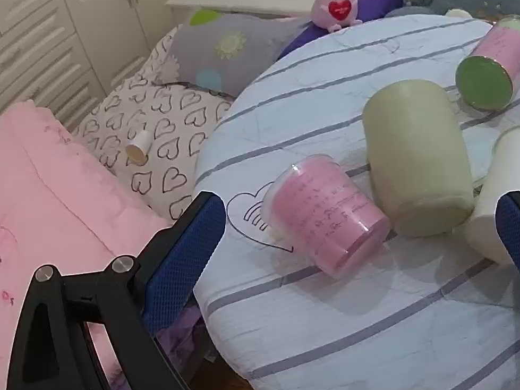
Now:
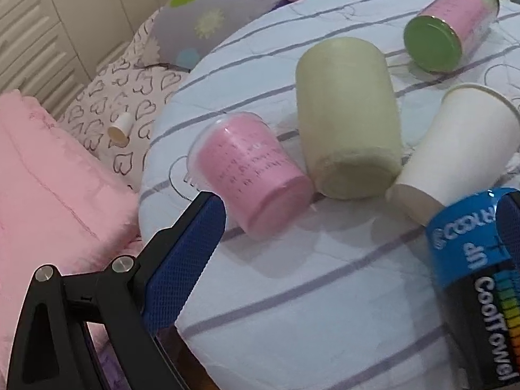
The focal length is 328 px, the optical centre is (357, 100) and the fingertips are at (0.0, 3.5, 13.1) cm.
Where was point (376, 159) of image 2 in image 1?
[459, 202]
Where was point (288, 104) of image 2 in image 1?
[346, 141]
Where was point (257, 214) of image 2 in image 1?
[345, 259]
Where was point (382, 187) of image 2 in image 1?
[454, 224]
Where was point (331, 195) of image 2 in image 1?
[404, 233]
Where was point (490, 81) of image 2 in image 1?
out of view
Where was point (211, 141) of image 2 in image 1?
[289, 185]
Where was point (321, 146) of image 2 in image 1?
[405, 190]
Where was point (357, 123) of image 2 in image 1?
[438, 166]
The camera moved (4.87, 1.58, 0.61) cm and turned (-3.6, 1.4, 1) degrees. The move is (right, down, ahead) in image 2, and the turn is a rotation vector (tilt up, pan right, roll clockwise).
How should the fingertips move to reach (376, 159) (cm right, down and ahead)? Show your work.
Same point in image 1: (459, 202)
Lens distortion: too large to triangulate
Depth ≈ 19.9 cm
Right of the camera = (x - centre x) * depth / focal length = (376 - 357) * 19.9 / 328 = 1.2 cm
Down from the camera = (y - centre y) * depth / focal length = (159 - 100) * 19.9 / 328 = 3.6 cm
Offset = (right, down, depth) - fingertips = (1.2, 3.6, 19.9) - (0.0, 3.5, 13.1) = (1.2, 0.1, 6.8) cm
Between the fingers? no
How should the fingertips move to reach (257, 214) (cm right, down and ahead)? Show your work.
Same point in image 1: (345, 259)
Lens distortion: too large to triangulate
Depth ≈ 17.7 cm
Right of the camera ≈ -5.9 cm
Down from the camera ≈ 6.7 cm
Offset = (right, down, depth) - fingertips = (-5.9, 6.7, 17.7) - (0.0, 3.5, 13.1) = (-5.9, 3.2, 4.6) cm
Between the fingers? no
